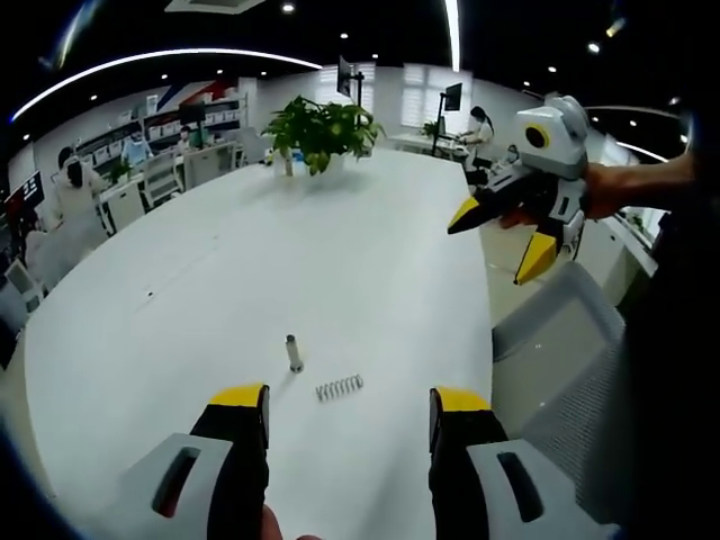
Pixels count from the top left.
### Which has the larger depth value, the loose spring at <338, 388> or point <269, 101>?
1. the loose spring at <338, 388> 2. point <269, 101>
2

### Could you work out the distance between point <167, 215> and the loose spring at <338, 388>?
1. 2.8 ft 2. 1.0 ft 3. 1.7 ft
1

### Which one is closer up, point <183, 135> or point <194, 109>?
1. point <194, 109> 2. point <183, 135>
1

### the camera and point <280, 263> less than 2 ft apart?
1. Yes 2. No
1

